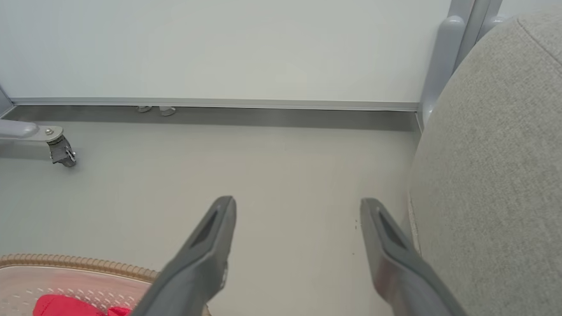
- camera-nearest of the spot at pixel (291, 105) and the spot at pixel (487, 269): the spot at pixel (487, 269)
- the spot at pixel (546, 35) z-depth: 8.5 inches
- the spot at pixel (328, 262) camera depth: 17.6 inches
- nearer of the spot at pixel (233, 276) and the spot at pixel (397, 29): the spot at pixel (233, 276)
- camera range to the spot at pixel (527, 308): 5.7 inches
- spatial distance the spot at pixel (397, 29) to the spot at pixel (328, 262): 15.6 inches
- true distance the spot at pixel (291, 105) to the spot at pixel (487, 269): 20.1 inches
